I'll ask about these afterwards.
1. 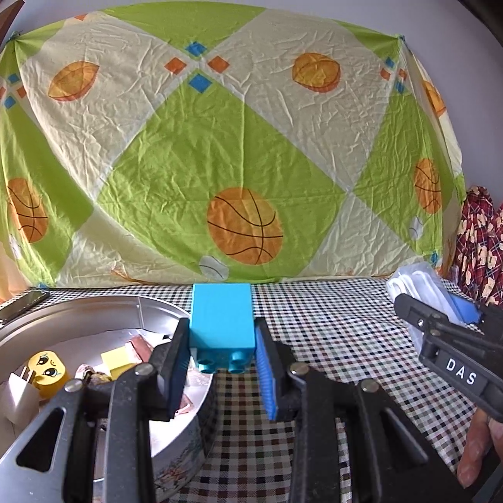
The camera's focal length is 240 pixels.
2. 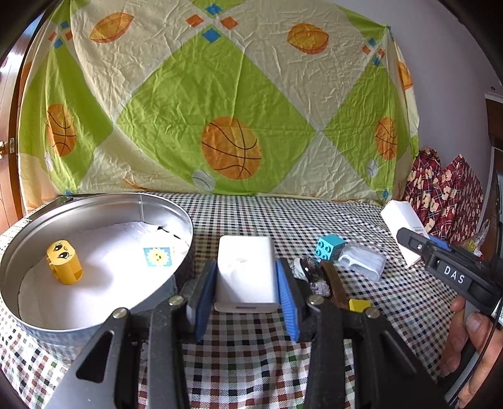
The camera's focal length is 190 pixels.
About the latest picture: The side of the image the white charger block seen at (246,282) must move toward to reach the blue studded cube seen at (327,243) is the right.
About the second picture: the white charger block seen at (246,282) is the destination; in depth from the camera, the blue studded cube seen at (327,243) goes closer
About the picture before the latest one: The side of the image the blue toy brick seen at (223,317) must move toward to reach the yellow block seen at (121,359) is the left.
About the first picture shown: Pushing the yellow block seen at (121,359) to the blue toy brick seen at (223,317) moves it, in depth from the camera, closer
